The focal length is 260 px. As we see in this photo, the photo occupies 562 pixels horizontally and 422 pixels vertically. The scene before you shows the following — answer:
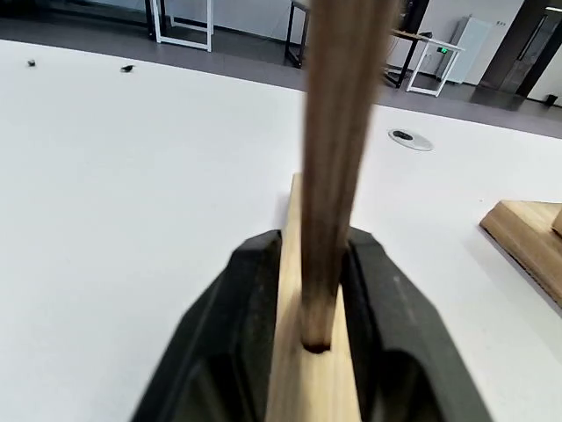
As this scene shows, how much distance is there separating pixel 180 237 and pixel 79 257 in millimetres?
58

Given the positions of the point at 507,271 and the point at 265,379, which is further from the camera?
the point at 507,271

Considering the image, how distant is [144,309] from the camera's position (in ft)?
0.483

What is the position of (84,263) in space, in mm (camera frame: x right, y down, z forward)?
(-124, 23, 161)

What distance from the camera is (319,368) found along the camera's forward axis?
0.104 metres

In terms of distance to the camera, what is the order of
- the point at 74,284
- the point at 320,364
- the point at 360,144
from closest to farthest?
the point at 360,144 < the point at 320,364 < the point at 74,284

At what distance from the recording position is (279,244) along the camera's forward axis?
0.088 meters

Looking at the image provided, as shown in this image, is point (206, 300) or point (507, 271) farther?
point (507, 271)

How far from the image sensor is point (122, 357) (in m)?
0.128

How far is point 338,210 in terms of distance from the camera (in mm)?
65

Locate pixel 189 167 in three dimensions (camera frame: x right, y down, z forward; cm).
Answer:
(-9.7, -5.5, 25.5)

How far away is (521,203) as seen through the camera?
0.833 feet

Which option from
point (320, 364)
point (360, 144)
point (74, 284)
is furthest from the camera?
point (74, 284)

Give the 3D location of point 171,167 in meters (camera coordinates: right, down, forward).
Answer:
(-0.111, -0.054, 0.249)

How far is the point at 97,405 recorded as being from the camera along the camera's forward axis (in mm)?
112

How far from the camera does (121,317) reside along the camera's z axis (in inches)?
5.59

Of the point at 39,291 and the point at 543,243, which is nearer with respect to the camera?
the point at 39,291

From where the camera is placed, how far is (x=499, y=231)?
0.251 m

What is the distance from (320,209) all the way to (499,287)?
8.63 inches

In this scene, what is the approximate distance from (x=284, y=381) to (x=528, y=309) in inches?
7.97

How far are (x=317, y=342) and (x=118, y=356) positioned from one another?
9.8 centimetres

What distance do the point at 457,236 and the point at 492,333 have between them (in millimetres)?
102

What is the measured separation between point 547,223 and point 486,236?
4.8 centimetres
